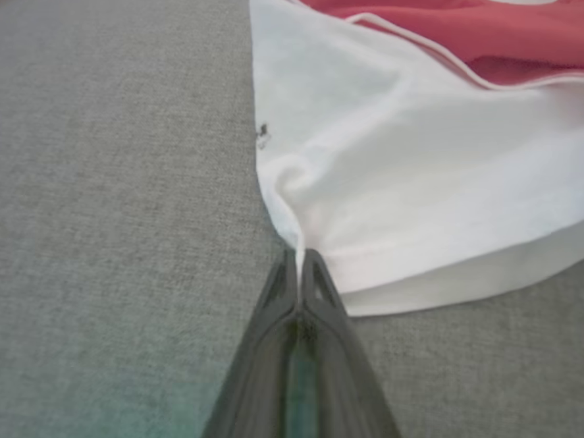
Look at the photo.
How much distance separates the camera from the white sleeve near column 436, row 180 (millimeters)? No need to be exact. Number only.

102

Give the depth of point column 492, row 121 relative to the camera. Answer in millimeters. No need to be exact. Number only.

102

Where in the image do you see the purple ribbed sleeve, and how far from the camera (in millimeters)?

Not in frame

